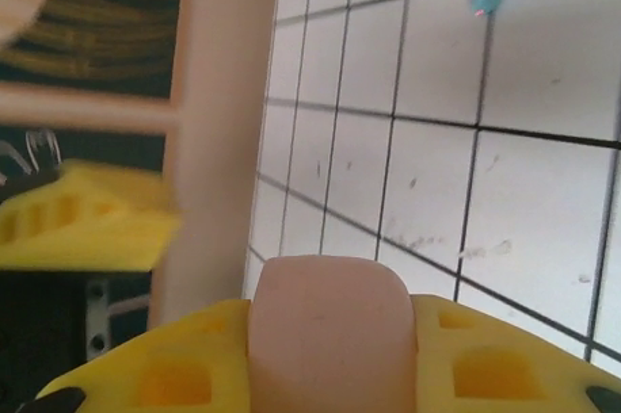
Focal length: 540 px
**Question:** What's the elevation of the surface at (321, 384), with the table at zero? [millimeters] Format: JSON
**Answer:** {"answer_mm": 217}

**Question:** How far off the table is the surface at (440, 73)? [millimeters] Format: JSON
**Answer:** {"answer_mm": 0}

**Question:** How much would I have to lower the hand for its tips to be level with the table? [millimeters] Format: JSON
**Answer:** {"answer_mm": 202}

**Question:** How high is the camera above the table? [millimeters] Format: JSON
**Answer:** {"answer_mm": 248}

